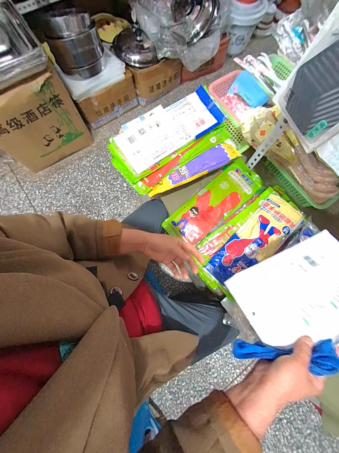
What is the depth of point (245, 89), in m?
0.73
